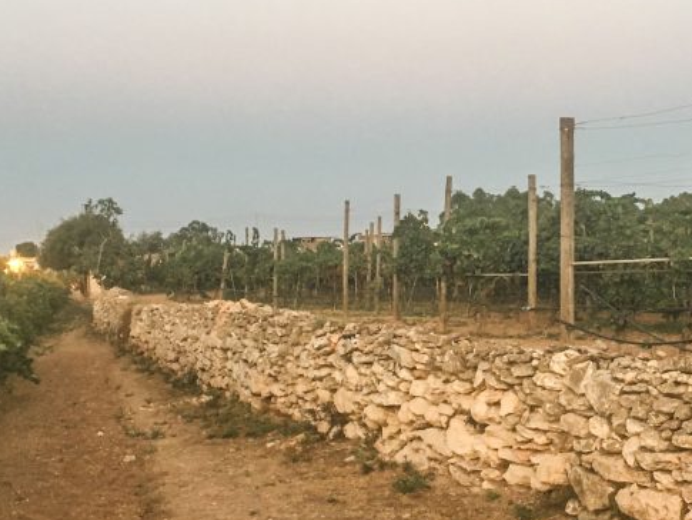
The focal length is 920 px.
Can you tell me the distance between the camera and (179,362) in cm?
1891

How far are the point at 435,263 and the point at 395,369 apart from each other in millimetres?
7159

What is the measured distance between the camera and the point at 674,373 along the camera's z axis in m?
6.77

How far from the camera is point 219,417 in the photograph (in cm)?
1382

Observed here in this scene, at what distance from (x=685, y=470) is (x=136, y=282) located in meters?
38.8

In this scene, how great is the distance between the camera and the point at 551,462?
7.90 metres

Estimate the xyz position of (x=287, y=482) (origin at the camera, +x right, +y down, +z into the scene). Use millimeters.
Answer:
(-610, 2381, 9990)

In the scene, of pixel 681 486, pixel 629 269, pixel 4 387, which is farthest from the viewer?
pixel 4 387

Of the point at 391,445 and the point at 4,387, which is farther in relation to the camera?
the point at 4,387

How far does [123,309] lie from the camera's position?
96.9ft

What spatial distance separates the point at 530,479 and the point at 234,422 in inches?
240

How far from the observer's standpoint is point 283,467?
10624 mm

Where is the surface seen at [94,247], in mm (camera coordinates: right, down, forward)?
(-15763, -656, 62655)

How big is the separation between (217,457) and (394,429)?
2.53 meters

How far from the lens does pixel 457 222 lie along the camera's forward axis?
1816cm

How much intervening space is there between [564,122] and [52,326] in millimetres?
32523

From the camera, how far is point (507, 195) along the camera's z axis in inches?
1026

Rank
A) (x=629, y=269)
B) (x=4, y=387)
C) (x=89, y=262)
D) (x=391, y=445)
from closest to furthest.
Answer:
(x=391, y=445) < (x=629, y=269) < (x=4, y=387) < (x=89, y=262)

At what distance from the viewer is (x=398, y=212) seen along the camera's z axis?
62.0ft

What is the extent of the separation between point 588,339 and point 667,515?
4.88 m

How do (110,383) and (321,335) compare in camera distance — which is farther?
(110,383)

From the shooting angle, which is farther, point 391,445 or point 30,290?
point 30,290

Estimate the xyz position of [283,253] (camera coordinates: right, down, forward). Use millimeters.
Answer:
(-1759, -158, 27659)
